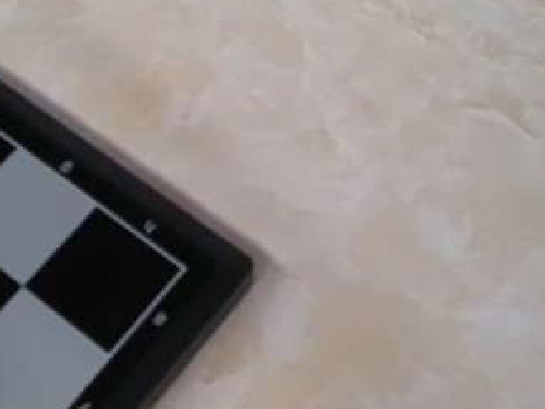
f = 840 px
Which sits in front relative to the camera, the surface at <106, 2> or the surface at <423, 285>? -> The surface at <423, 285>
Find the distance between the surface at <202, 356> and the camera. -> 239 mm
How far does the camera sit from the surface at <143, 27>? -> 291 mm
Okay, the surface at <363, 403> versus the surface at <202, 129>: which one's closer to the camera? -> The surface at <363, 403>
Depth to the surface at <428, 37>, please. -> 298 mm
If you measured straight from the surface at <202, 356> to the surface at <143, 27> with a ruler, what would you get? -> 120 mm
